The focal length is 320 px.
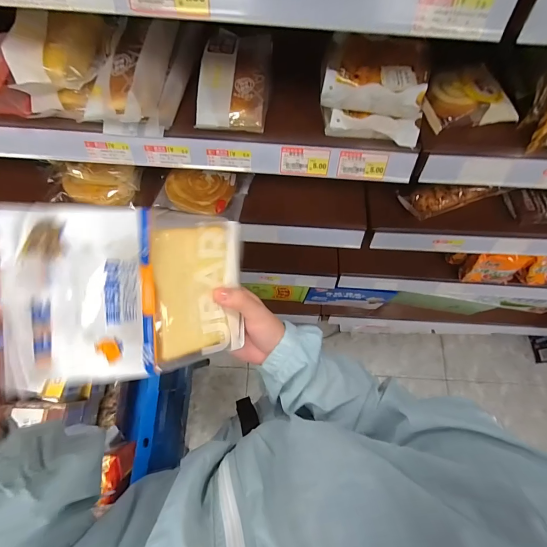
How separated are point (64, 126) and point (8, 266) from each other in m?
0.34

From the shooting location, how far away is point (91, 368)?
0.22 metres

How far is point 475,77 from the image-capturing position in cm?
45.0

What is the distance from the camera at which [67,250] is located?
8.34 inches

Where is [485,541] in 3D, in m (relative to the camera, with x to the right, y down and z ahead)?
(0.099, 0.125, 0.147)

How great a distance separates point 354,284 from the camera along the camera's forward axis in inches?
39.54

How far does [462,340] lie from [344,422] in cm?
132.1

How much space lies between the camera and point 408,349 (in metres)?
1.34

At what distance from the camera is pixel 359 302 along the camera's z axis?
115.3cm

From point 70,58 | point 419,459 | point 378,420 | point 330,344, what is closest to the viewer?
point 419,459

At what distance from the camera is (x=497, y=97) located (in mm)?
443

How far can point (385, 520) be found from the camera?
17.2cm

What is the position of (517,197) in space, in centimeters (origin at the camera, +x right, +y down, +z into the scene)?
(51.6, -16.1, 66.8)

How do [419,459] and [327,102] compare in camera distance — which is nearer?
[419,459]

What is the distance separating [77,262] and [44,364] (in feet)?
0.23

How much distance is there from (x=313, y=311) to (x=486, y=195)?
0.70 m

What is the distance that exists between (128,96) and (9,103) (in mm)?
173

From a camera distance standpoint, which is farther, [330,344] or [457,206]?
[330,344]

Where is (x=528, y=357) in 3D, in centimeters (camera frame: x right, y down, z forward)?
(111.1, 36.5, 137.3)

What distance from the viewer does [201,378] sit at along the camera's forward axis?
1.27 metres

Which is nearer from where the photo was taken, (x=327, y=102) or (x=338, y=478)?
(x=338, y=478)

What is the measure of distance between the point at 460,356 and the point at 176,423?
131.1 cm

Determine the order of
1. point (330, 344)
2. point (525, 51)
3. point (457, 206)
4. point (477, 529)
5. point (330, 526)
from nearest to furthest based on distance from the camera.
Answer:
point (477, 529) < point (330, 526) < point (525, 51) < point (457, 206) < point (330, 344)
